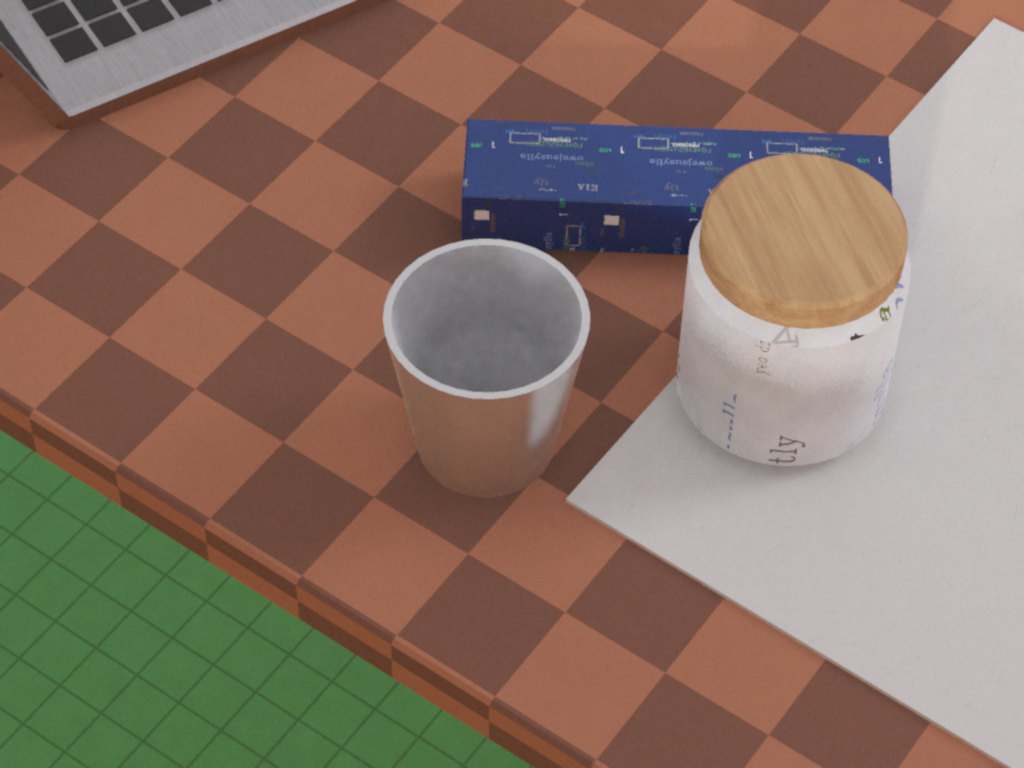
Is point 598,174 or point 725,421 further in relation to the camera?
point 598,174

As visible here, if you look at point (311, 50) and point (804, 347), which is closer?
point (804, 347)

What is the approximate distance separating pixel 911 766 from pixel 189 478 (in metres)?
0.301

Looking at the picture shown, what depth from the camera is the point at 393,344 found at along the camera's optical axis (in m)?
0.956

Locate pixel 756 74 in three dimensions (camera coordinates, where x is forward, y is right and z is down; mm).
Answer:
(1155, 110, -139)

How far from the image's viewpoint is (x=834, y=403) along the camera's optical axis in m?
0.984

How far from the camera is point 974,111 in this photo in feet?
3.739

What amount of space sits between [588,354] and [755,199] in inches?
4.67

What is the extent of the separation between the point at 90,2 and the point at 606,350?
29.7cm

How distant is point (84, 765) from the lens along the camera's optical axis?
6.328ft

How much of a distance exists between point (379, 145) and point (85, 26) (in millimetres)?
146

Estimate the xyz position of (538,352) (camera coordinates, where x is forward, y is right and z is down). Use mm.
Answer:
(1013, 10, -12)

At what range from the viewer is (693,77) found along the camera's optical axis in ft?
3.783

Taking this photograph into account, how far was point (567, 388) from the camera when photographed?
3.179 ft

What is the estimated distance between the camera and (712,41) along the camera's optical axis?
1.167m

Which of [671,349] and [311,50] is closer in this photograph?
[671,349]

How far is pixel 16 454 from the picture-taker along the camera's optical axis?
210.5 cm

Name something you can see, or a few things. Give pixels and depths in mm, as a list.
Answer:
- jar [792, 309]: 941 mm
- cup [486, 345]: 1022 mm
